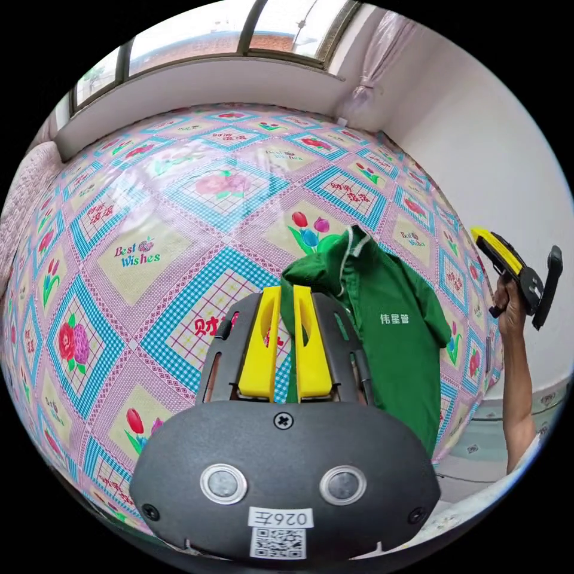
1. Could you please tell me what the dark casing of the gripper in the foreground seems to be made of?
Hard plastic, it seems
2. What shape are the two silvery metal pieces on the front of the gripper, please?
Round, like discs
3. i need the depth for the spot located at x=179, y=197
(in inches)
13
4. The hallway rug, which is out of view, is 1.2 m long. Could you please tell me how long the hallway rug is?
1.2 m
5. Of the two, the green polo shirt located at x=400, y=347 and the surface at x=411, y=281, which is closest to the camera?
green polo shirt located at x=400, y=347
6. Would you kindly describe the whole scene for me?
A wide fisheye view shows a green collared garment with white lettering lying on a colourful surface patterned with flowers and checks. A dark gripper with yellow fingers fills the foreground, and a hand on the right holds another yellow and black device. There are windows at the top and a pale wall to the right.
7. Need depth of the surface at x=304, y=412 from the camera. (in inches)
2
